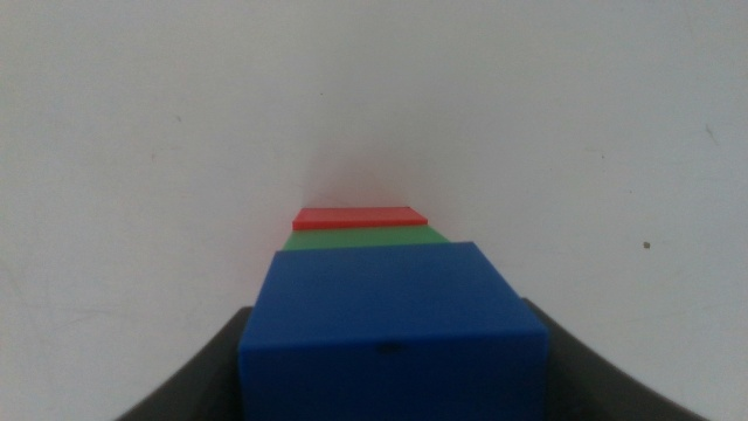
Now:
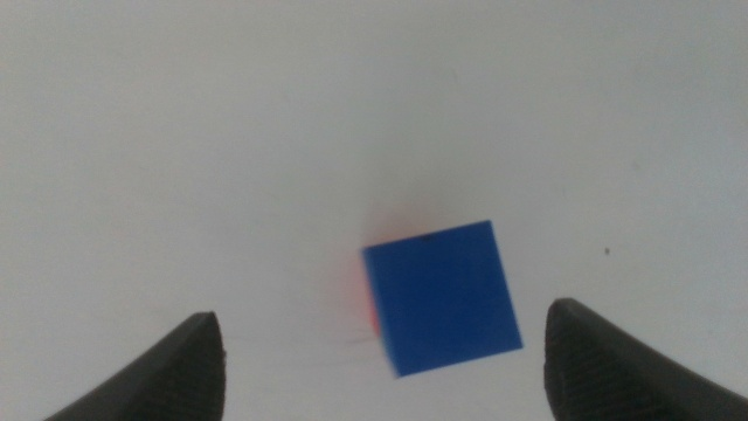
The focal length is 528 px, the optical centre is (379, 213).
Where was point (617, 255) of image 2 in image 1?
[647, 241]
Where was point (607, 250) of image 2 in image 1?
[634, 233]
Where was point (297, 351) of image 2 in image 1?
[190, 328]
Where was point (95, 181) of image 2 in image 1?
out of view
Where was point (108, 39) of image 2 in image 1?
out of view
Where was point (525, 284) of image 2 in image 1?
[515, 268]
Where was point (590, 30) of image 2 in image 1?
out of view
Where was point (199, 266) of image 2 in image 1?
[54, 197]
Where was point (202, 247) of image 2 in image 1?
[60, 171]
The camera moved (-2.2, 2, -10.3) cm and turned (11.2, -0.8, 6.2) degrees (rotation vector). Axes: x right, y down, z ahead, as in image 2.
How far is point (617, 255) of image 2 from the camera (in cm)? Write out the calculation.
Match in image 1: (647, 241)
Lens distortion: small
Without the rotation = (647, 241) rotated by (-11.2, 0.8, -6.2) degrees = (670, 316)
Disparity in y = 316 - 255 = 61 px
Pixels from centre = 316 - 213 = 103 px
Depth = (focal length * move down - pixels from centre * move ahead) / disparity = (528 * 2 - 103 * (-10.3)) / 61 = (1056 - (-1060.9)) / 61 = 2116.9 / 61 = 34.7 cm
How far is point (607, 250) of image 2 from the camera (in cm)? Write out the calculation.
Match in image 1: (634, 233)
Lens distortion: small
Without the rotation = (634, 233) rotated by (-11.2, 0.8, -6.2) degrees = (655, 309)
Disparity in y = 309 - 250 = 59 px
Pixels from centre = 309 - 213 = 96 px
Depth = (focal length * move down - pixels from centre * move ahead) / disparity = (528 * 2 - 96 * (-10.3)) / 59 = (1056 - (-988.8)) / 59 = 2044.8 / 59 = 34.7 cm
